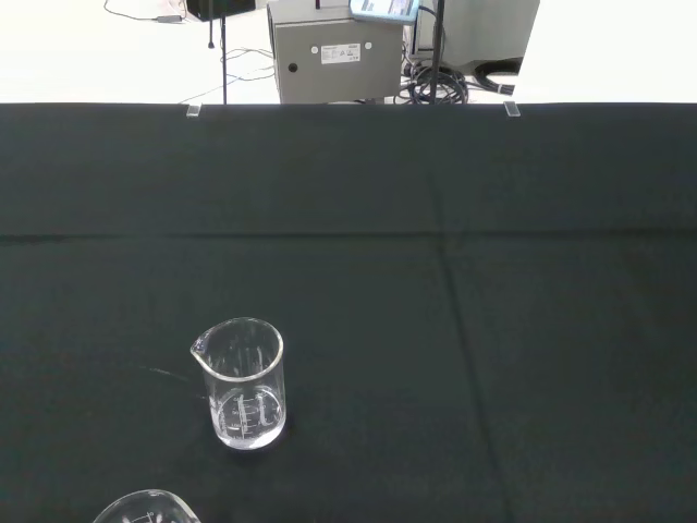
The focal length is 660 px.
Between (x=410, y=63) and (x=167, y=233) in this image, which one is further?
(x=410, y=63)

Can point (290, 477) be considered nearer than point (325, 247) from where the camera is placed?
Yes

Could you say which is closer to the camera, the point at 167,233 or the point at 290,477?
the point at 290,477

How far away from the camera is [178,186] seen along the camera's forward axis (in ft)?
2.858

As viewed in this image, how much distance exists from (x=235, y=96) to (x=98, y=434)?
6.860 ft

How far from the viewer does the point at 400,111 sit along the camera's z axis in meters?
1.043

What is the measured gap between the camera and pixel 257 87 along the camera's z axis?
2.568m

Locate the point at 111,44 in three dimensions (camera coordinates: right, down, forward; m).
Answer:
(-1.021, -0.932, 2.860)

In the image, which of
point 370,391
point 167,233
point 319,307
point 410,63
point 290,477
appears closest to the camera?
point 290,477

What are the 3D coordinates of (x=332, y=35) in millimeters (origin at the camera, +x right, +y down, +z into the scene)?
(-58, -701, 2060)

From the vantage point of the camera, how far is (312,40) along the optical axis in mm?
2059

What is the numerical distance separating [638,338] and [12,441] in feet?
1.965

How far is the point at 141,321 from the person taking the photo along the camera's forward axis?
0.687 m

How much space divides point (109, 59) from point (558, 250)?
2.455 m

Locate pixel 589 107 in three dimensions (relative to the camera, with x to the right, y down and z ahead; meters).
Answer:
(0.379, -0.247, 1.066)

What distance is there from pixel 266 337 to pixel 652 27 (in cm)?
148.1

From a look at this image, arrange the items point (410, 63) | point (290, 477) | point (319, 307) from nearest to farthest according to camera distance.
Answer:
point (290, 477), point (319, 307), point (410, 63)

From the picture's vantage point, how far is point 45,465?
559mm

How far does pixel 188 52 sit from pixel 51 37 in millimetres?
616

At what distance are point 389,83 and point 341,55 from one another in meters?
0.190

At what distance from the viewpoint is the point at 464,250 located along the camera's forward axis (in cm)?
78.8

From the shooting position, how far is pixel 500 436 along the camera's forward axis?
59.1 cm

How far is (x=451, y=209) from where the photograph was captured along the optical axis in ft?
2.781
